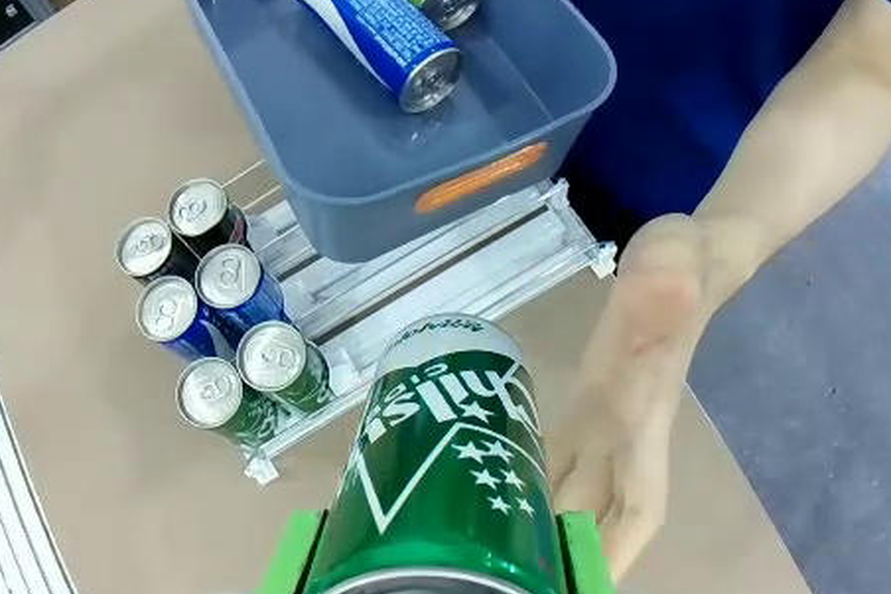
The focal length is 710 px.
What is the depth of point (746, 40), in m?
0.436
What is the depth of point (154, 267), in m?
0.544
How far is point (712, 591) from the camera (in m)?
0.570
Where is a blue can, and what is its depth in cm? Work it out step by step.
Pixel: (233, 281)
Opposite edges: (209, 306), (270, 275)
Span in pixels = √((270 - 209)² + (306 - 275)²) = 68 px
Actual span ≈ 5.3 cm
Depth = focal length · actual span / span in pixels = 710 · 5.3 / 68 = 55.3 cm
